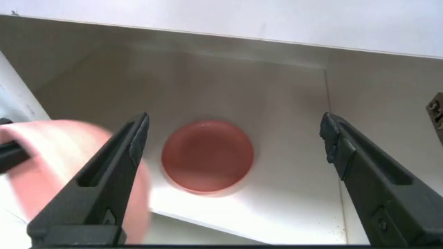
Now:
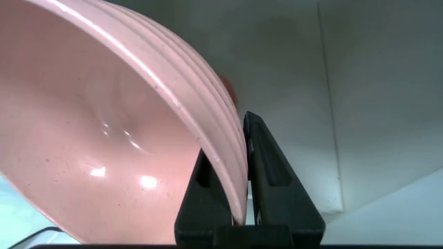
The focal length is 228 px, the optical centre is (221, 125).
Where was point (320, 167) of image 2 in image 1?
[329, 217]
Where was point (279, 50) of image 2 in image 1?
[295, 112]
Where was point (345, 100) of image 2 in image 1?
hidden
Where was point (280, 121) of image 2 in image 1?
[294, 172]
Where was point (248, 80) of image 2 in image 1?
[267, 135]
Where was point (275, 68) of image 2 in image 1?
[290, 127]
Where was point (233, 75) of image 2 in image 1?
[255, 130]
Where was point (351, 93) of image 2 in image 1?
hidden
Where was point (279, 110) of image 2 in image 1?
[294, 163]
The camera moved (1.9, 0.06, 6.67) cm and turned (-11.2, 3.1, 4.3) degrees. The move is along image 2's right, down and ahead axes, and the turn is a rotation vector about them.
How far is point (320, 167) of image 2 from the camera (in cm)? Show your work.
Same point in image 1: (329, 217)
Lens distortion: small
With the camera's turn undone = (329, 217) rotated by (11.2, -3.1, -4.3) degrees = (314, 160)
Parallax in y = 160 - 167 = -7 px, too small to triangulate
Depth: about 28.7 cm
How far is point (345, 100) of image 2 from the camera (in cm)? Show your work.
Same point in image 1: hidden, so can't triangulate
Depth: about 30.6 cm
